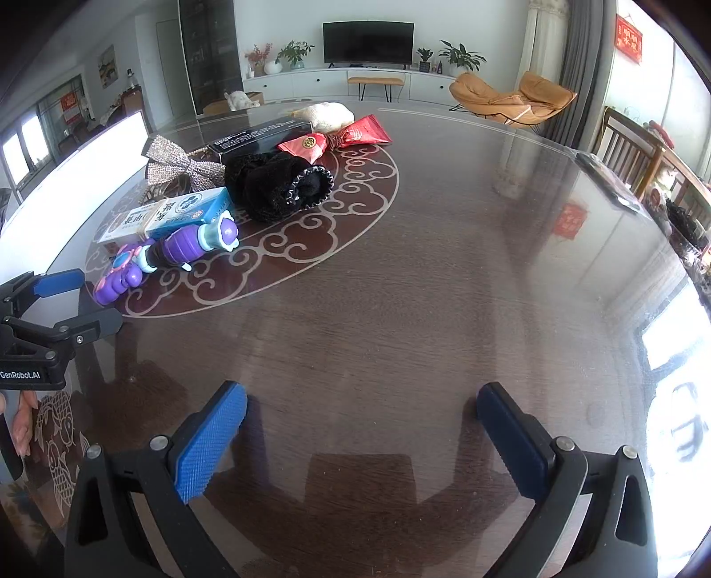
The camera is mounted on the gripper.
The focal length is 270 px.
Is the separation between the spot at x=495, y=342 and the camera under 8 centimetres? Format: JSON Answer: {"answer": false}
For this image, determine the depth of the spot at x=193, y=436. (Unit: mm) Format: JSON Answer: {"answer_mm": 68}
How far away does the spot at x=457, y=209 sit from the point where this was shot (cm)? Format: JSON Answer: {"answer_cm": 19.7}
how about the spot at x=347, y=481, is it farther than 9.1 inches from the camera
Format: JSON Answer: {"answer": false}
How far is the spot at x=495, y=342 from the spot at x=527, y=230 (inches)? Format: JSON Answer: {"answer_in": 4.6}
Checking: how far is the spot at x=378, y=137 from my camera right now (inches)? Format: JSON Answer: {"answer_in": 10.6}
